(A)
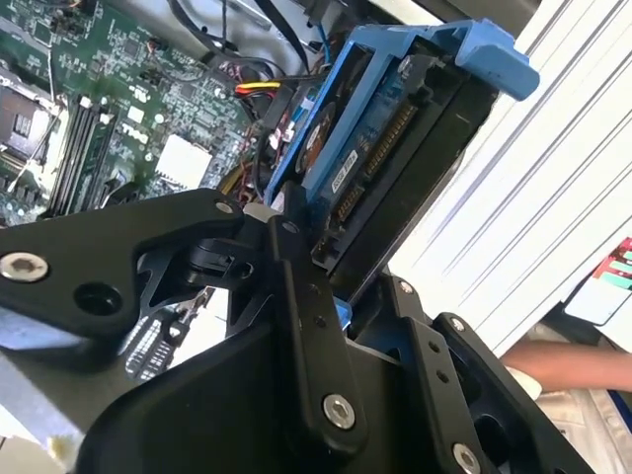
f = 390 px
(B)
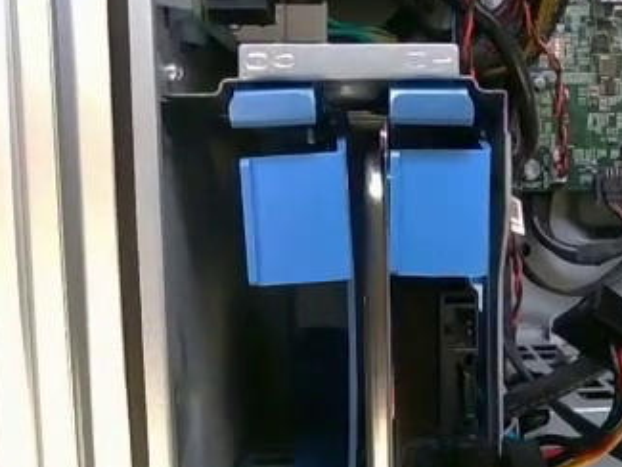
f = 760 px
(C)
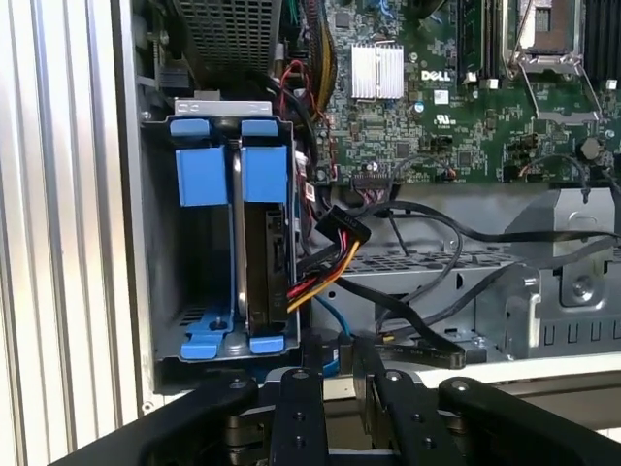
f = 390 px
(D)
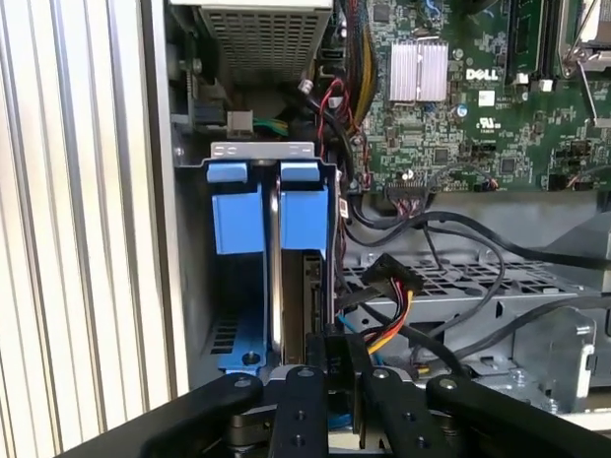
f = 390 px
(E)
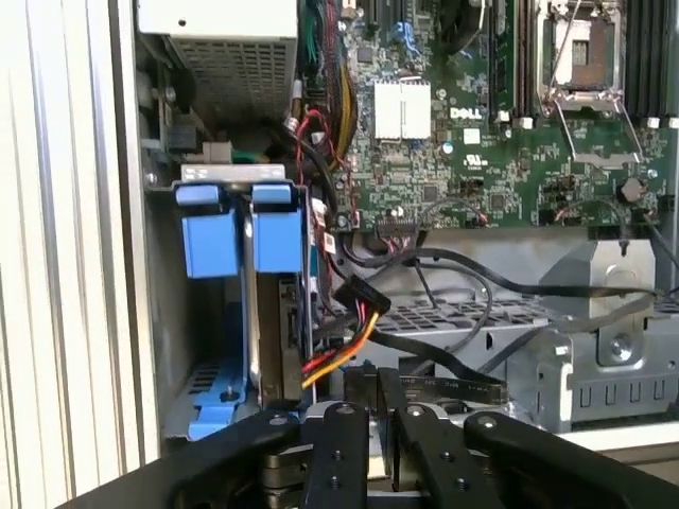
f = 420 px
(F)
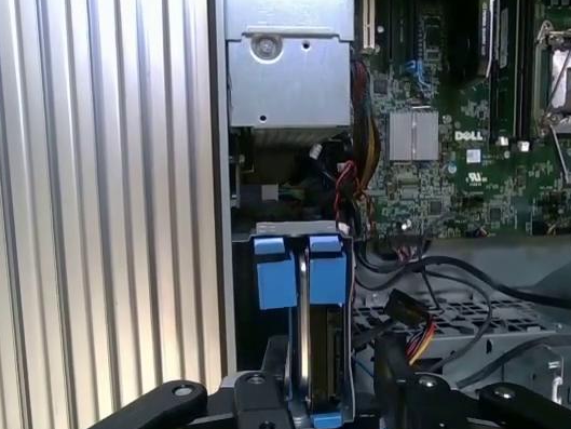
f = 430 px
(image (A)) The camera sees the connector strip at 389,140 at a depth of 4.1 in.
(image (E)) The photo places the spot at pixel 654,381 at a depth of 11.3 in.
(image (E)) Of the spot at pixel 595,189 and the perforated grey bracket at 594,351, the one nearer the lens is the perforated grey bracket at 594,351.
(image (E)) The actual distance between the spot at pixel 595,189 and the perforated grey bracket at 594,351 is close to 6.0 in.
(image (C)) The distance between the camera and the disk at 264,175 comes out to 7.1 in.
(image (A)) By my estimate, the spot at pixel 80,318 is 2.4 in from the camera.
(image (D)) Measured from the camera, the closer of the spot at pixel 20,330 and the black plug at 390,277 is the black plug at 390,277.
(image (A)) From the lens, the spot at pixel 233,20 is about 13.5 in away.
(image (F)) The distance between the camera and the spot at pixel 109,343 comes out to 15.5 in.
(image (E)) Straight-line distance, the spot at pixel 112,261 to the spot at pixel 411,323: 9.2 in.
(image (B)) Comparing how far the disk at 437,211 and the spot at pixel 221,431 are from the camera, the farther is the spot at pixel 221,431.
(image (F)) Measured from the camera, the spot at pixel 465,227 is 15.1 in away.
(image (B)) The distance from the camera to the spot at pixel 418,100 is 5.8 in.
